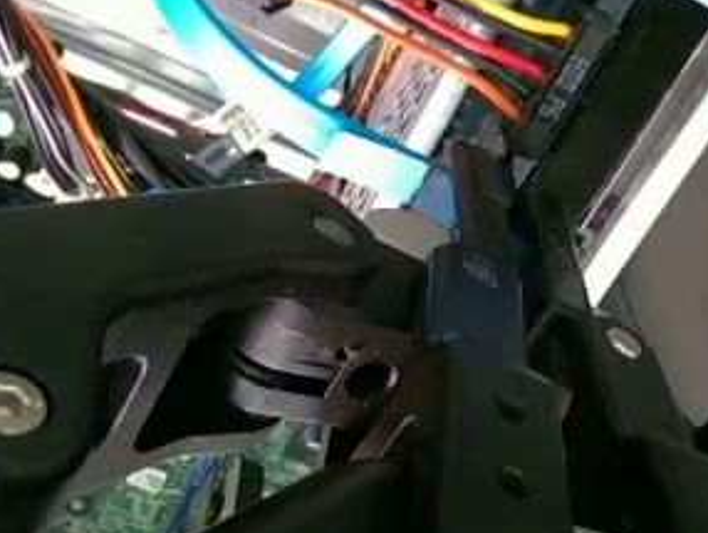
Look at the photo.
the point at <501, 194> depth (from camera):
14.1cm
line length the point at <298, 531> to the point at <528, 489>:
2.0cm
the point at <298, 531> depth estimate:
7.9cm
